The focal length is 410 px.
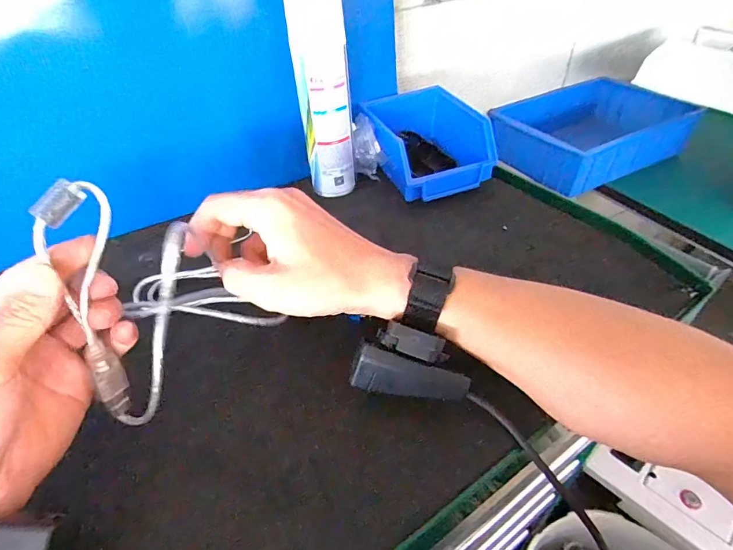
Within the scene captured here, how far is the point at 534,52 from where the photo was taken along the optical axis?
0.737 metres

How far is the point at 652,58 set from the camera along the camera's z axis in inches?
38.52

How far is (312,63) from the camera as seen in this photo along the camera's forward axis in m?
0.381

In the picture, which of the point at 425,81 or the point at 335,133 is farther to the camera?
the point at 425,81

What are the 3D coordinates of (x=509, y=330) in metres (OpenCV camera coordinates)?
(0.083, 0.032, 0.246)

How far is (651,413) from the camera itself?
0.750 ft

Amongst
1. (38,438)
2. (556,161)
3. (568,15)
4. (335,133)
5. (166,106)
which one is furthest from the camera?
(568,15)

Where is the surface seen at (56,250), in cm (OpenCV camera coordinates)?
(-16.4, -1.3, 21.3)

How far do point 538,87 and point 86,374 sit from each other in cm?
82.9

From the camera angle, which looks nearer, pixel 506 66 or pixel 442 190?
pixel 442 190

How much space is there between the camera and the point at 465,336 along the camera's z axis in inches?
10.03

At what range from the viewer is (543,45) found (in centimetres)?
73.9

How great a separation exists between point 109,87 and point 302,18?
24.3 centimetres

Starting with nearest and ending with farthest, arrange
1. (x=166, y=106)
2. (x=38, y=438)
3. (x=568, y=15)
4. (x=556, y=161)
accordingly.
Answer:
1. (x=38, y=438)
2. (x=166, y=106)
3. (x=556, y=161)
4. (x=568, y=15)

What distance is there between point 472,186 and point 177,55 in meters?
0.365

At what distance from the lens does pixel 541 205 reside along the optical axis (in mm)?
447

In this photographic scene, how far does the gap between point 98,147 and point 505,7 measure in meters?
0.628

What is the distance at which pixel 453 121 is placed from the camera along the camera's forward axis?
1.631ft

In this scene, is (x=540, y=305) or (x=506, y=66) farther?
(x=506, y=66)

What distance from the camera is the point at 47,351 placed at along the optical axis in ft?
0.746

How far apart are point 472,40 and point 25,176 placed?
64.7 cm

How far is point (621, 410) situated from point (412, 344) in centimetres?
11.8

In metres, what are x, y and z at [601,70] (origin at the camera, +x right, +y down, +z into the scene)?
(0.410, -0.357, 0.741)
